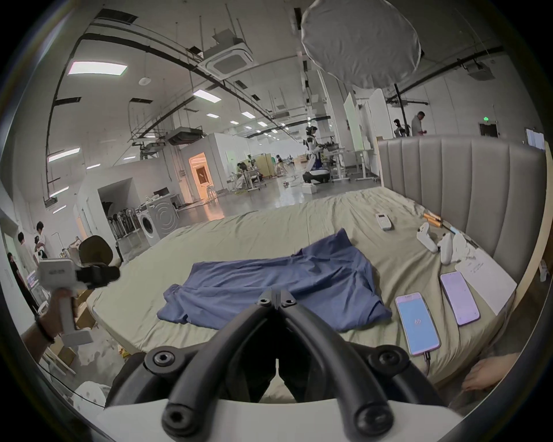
Distance (point (183,109), point (320,172)) (centimetres): 693
point (232,81) distance from viewpoint (centimetres): 529
camera range to point (286,269) (centimetres): 52
point (232,81) to point (249,238) straight line (centimetres): 788
